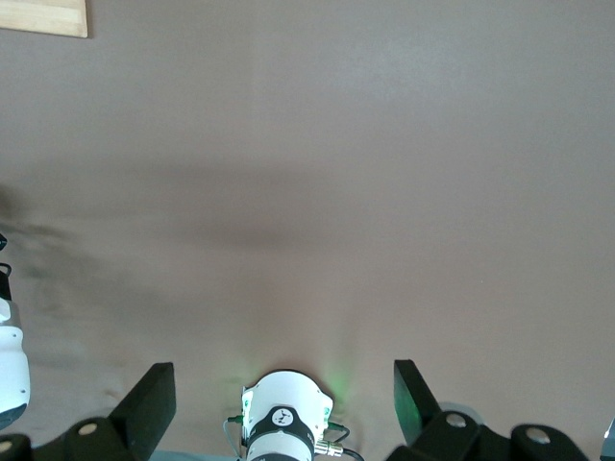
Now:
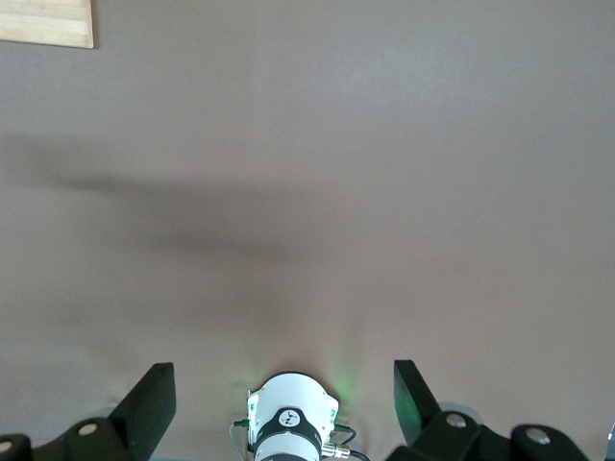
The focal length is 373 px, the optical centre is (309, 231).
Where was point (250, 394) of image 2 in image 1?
[244, 390]
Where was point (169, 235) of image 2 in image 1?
[165, 231]
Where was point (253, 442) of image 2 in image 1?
[246, 437]
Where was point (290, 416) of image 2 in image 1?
[283, 415]
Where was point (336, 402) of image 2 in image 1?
[331, 401]
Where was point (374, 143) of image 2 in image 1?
[374, 141]
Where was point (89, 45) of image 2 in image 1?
[83, 34]
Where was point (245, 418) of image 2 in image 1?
[239, 414]
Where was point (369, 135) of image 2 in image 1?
[370, 133]
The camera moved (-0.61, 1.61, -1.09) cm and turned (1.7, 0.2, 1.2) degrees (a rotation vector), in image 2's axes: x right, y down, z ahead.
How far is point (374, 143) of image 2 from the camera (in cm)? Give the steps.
In image 1: (374, 141)
Lens distortion: small
With the camera's turn undone = (374, 141) rotated by (-1.7, -0.2, -1.2) degrees = (370, 151)
Disparity in y = 151 - 143 = 8 px, too small to triangulate
Estimated depth ≈ 62.1 cm
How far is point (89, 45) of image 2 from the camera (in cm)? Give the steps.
In image 1: (83, 34)
Lens distortion: small
With the camera's turn undone = (83, 34) rotated by (-1.7, -0.2, -1.2) degrees = (81, 52)
Disparity in x = 81 - 89 = -8 px, too small to triangulate
Estimated depth ≈ 59.3 cm
